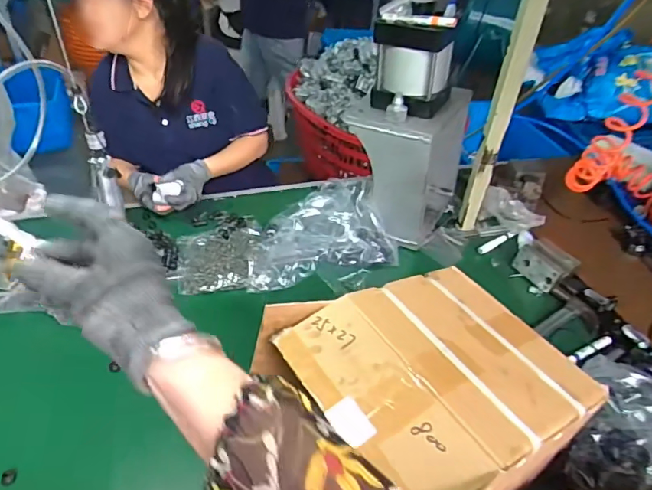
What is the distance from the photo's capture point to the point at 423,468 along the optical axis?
487mm

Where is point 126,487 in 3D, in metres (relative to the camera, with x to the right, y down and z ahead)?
(-0.286, 0.348, 0.682)

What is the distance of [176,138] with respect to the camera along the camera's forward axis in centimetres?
118.1

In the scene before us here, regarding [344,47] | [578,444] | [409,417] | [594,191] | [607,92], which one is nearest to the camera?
[409,417]

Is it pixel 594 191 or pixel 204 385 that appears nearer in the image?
pixel 204 385

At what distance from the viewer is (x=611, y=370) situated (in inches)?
29.79

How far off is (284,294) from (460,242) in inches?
18.59

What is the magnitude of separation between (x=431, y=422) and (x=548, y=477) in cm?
32.5

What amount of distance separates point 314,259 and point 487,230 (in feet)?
1.582

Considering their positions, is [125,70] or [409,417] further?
[125,70]

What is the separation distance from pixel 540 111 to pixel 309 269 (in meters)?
1.415

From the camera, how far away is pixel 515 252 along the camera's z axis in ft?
3.694

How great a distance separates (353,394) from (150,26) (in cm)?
96.6

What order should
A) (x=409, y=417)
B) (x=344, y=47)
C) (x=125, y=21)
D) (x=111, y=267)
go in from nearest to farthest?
(x=111, y=267), (x=409, y=417), (x=125, y=21), (x=344, y=47)

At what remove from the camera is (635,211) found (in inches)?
50.21

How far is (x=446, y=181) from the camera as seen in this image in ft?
4.170

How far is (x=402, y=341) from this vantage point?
0.584 metres

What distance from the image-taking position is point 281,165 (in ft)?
7.113

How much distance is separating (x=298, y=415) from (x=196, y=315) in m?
0.728

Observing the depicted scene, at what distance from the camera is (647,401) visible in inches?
29.61

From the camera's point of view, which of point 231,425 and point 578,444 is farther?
point 578,444

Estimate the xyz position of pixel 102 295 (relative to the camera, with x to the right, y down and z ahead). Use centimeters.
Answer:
(-14.1, 3.2, 29.9)

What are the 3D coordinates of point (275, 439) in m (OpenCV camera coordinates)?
(-0.030, 0.116, 0.282)
